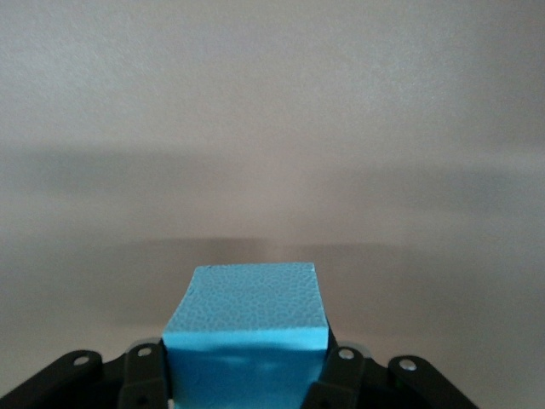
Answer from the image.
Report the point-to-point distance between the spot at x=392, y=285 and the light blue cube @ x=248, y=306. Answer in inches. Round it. Around 6 inches.
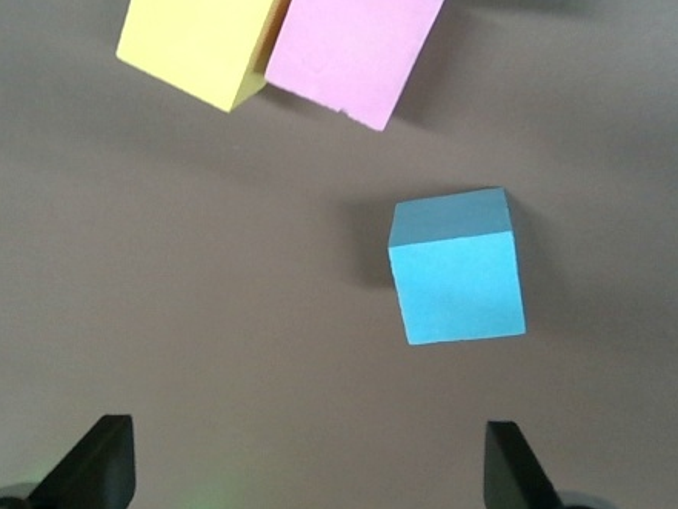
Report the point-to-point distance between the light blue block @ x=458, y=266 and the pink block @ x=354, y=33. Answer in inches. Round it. Around 5 inches.
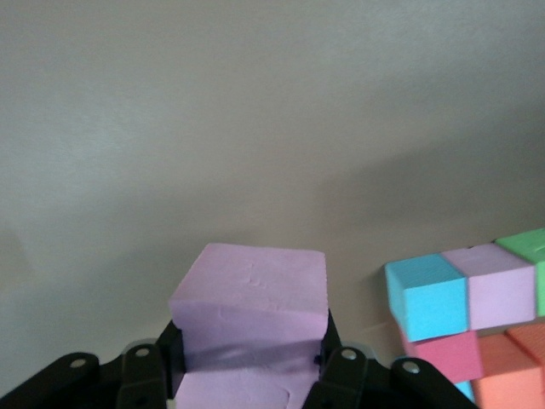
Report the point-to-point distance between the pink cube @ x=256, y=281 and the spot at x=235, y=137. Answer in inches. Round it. Around 9 inches.
